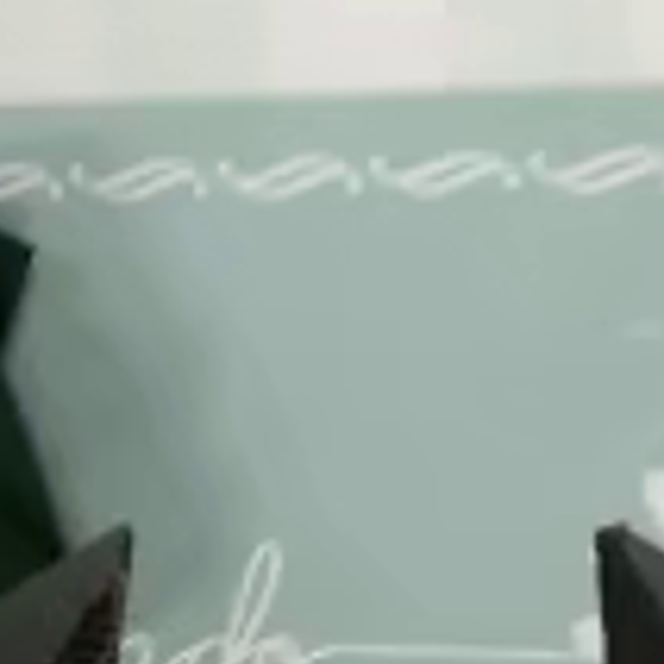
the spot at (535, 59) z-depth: 0.319 m
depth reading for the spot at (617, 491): 0.336 m
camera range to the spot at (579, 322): 0.329 m
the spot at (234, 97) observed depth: 0.332 m
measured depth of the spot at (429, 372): 0.338 m
